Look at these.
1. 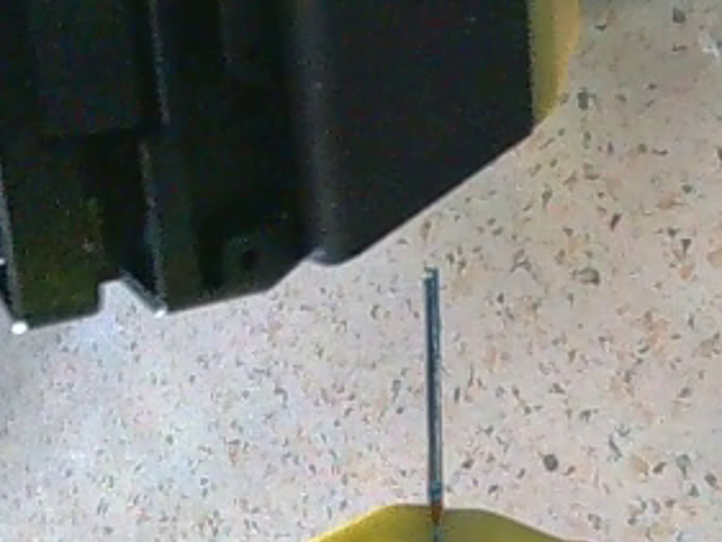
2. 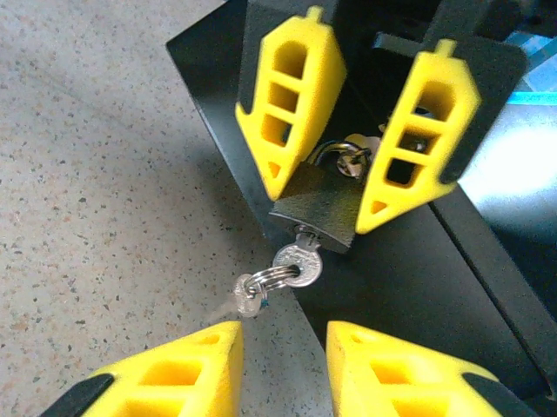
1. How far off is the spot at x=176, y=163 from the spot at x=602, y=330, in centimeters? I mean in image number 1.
10.1
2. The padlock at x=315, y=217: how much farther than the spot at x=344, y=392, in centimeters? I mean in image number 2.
5.3
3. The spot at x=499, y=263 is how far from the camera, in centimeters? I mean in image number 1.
21.8
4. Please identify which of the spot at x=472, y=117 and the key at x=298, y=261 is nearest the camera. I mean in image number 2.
spot at x=472, y=117
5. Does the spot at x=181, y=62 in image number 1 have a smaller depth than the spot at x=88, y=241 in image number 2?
Yes.
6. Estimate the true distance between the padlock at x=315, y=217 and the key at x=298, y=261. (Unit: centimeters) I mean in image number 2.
1.7
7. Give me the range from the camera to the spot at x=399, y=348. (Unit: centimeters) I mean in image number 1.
24.0
